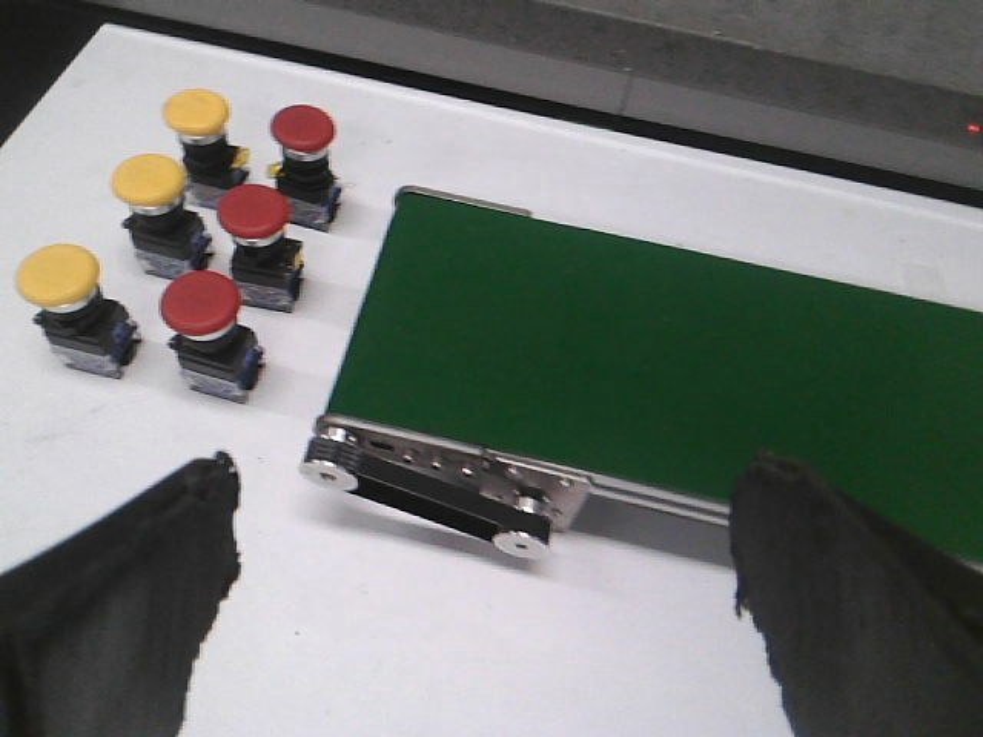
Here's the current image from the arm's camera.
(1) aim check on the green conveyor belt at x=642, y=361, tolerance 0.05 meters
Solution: No
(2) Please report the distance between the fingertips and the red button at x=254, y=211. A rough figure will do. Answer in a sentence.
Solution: The distance from the fingertips to the red button at x=254, y=211 is 0.34 meters.
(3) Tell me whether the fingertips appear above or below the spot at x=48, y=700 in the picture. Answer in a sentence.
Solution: The fingertips appear above the spot at x=48, y=700 in the picture.
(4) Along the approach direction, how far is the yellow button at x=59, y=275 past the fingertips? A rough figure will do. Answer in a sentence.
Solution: Along the tool axis, the yellow button at x=59, y=275 sits beyond the tool tip by 0.27 meters.
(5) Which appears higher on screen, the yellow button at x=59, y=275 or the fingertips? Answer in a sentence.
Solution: The yellow button at x=59, y=275 is higher in the image.
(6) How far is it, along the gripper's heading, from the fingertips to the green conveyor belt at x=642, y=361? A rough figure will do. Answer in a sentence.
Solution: The forward distance from the fingertips along the gripper's pointing direction to the green conveyor belt at x=642, y=361 is 0.26 meters.
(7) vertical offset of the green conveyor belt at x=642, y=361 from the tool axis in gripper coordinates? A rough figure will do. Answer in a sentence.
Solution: The gripper's vertical error to the green conveyor belt at x=642, y=361, expressed in its own frame, is 0.08 meters down.
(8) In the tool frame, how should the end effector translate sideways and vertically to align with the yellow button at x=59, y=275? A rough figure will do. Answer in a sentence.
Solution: In gripper coordinates, pointing the fingers straight at the yellow button at x=59, y=275 calls for a shift of 0.21 meters to the left and 0.03 meters down.
